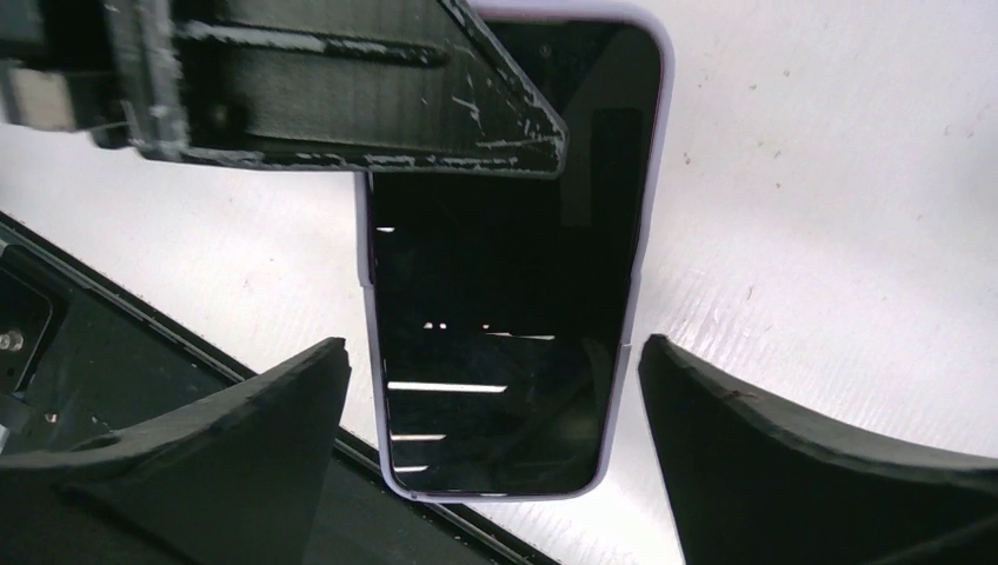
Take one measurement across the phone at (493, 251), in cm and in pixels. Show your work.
True span ≈ 7.8 cm
Edges: (358, 239), (638, 264)
Apparent span = √((638 − 358)² + (264 − 239)²) = 281 px
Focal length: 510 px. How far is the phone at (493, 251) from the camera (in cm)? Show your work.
Depth = focal length × true span / apparent span = 510 × 7.8 / 281 = 14.2 cm
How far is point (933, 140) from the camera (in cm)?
23.8
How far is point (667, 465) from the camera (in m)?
0.128
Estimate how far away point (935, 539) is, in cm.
5.4
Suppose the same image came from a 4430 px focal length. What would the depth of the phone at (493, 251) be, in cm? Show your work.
Depth = focal length × true span / apparent span = 4430 × 7.8 / 281 = 123.0 cm
